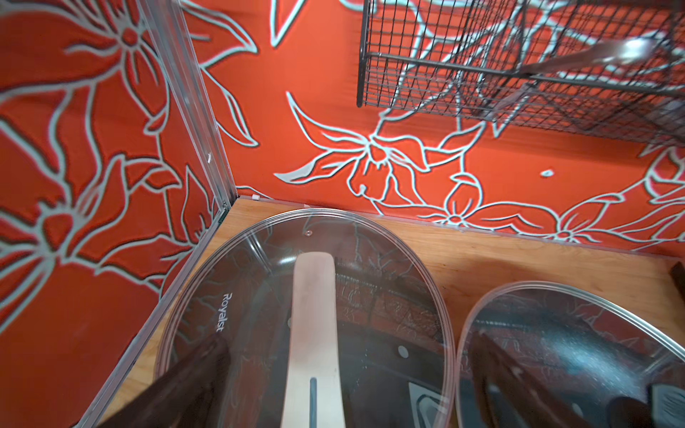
For a straight-on approach to the long cream handle at [312, 407], what lateral and vertical repositioning does the gripper need first in centimetres? Roughly is fine. Answer in a sentence. Answer: You'd go 2 centimeters to the left and 11 centimeters down.
What advance is still needed to bring the fingertips level with the long cream handle at [312, 407] in centimetres? Roughly is fine. Tell me briefly. Answer: The long cream handle at [312, 407]: 3 centimeters.
